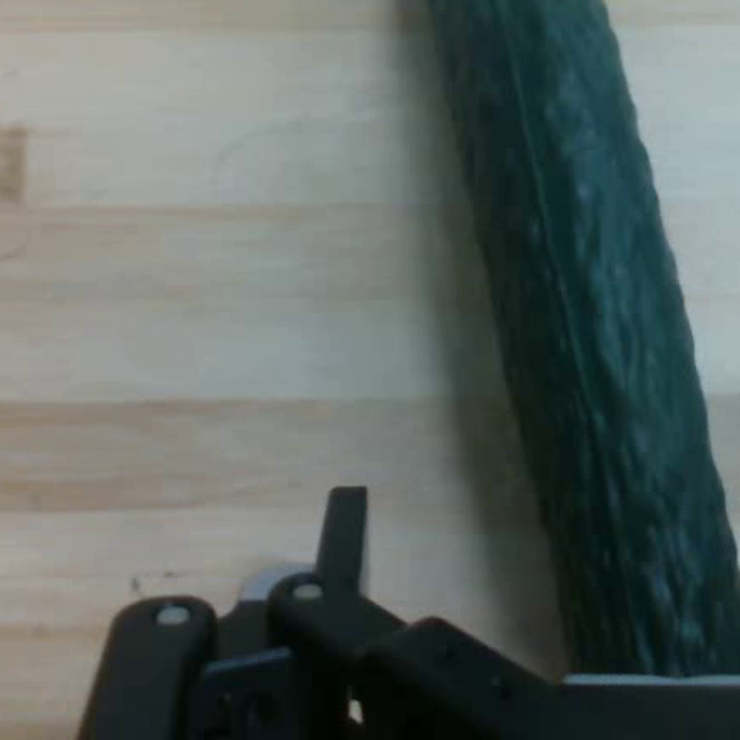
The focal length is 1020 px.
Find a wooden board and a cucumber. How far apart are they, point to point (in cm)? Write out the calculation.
Wooden board: at (186, 302), depth ≈ 23.5 cm
Cucumber: at (582, 277), depth ≈ 19.7 cm
Gap in the image plane ≈ 8.5 cm
Depth gap = 23.5 - 19.7 = 3.8 cm
Straight-line distance = √(gap in the image plane² + depth gap²) = √(8.5² + 3.8²) = 9.3 cm
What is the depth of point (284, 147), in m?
0.247
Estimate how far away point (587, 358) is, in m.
0.194
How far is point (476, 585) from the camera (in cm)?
21.8
